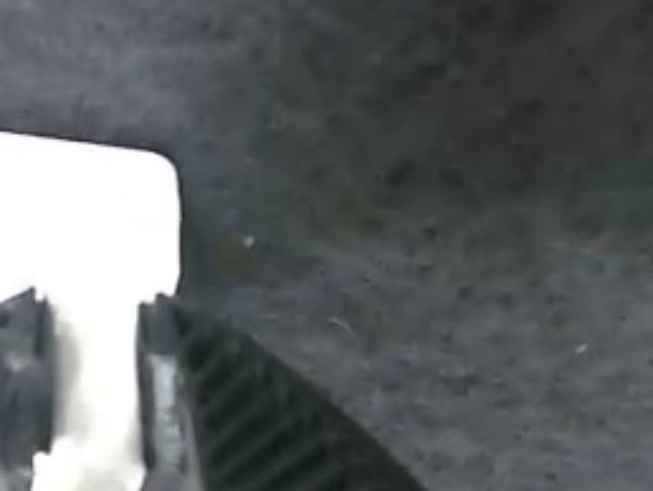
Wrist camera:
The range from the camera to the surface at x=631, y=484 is 7.3 inches.
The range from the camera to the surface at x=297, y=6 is 4.7 inches.
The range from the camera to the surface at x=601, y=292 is 6.1 inches.
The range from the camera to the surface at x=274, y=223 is 5.6 inches.
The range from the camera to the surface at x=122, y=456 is 5.0 inches.
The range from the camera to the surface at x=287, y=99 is 5.1 inches.
